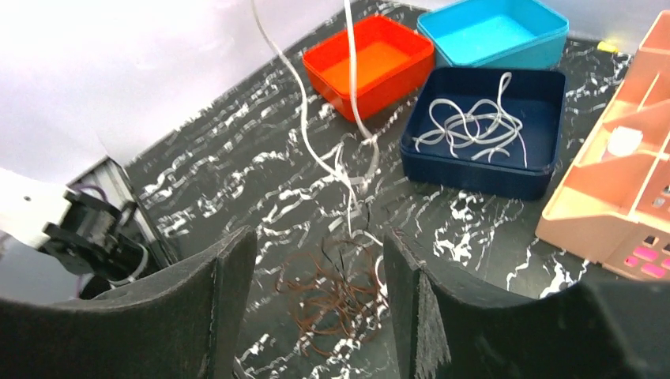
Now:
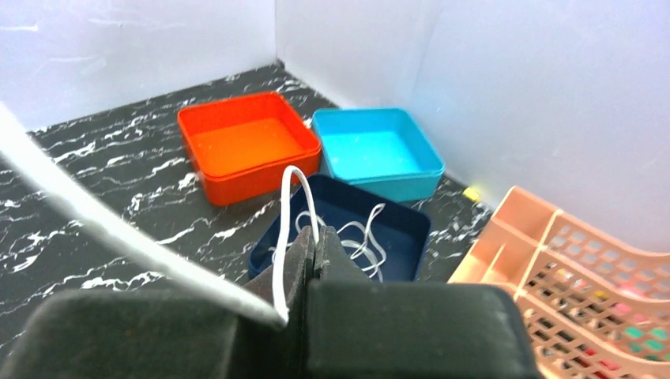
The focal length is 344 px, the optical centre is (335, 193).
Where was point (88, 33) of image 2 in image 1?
[217, 18]
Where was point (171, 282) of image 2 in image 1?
[340, 183]
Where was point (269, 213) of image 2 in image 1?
[402, 116]
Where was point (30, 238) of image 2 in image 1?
[233, 176]
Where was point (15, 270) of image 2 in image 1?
[234, 197]
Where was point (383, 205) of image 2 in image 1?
[510, 74]
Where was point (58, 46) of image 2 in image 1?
[202, 36]
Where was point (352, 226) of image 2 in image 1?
[483, 104]
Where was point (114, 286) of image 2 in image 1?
[301, 193]
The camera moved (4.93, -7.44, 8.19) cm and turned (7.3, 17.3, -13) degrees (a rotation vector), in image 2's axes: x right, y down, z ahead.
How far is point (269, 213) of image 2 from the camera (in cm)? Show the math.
Match in image 1: (402, 116)
Lens distortion: small
Corrected for the turn = (402, 116) rotated by (-7.3, -17.3, 13) degrees = (308, 167)
Parallax in y = 167 − 213 = -46 px
Pixels from centre = 167 − 193 = -26 px
Depth = (focal length × move down − pixels from centre × move ahead) ÷ parallax = (344 × (-7.44) − (-26) × 8.19) ÷ (-46) = (-2559.36 − (-212.94)) ÷ (-46) = -2346.42 ÷ (-46) = 51.0 cm
